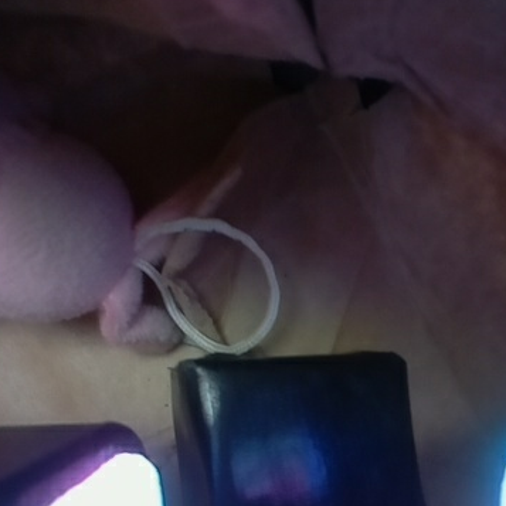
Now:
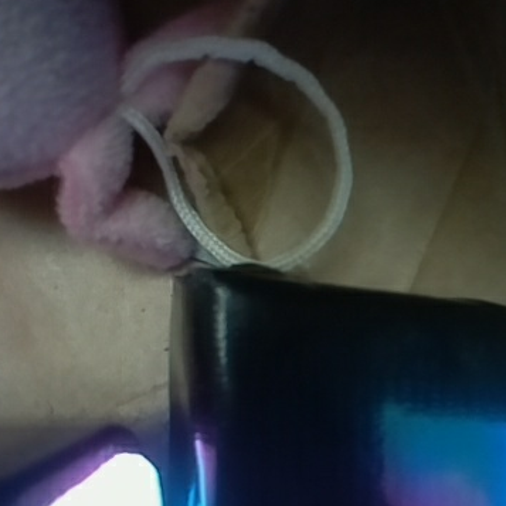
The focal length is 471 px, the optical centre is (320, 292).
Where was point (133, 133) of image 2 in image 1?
[143, 274]
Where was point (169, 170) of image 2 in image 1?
[165, 292]
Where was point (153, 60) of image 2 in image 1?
[154, 232]
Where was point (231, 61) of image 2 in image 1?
[201, 231]
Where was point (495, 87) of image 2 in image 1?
[381, 209]
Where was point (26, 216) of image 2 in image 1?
[68, 322]
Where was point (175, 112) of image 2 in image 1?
[167, 259]
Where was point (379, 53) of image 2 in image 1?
[301, 191]
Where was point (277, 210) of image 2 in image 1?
[238, 306]
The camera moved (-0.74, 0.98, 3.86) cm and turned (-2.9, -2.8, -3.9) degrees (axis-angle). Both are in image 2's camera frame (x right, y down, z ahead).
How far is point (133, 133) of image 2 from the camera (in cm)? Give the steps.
Match in image 1: (143, 274)
Lens distortion: small
With the camera's turn undone = (143, 274) rotated by (2.9, 2.8, 3.9) degrees = (171, 239)
Parallax in y = 239 − 133 = 106 px
Pixels from centre = 239 − 292 = -53 px
Depth = (focal length × move down − pixels from centre × move ahead) ÷ parallax = (471 × 0.98 − (-53) × 3.86) ÷ 106 = (461.58 − (-204.58)) ÷ 106 = 666.16 ÷ 106 = 6.3 cm
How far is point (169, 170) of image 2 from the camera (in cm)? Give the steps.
Match in image 1: (165, 292)
Lens distortion: small
With the camera's turn undone = (165, 292) rotated by (2.9, 2.8, 3.9) degrees = (191, 259)
Parallax in y = 259 − 170 = 89 px
Pixels from centre = 259 − 292 = -33 px
Depth = (focal length × move down − pixels from centre × move ahead) ÷ parallax = (471 × 0.98 − (-33) × 3.86) ÷ 89 = (461.58 − (-127.38)) ÷ 89 = 588.96 ÷ 89 = 6.6 cm
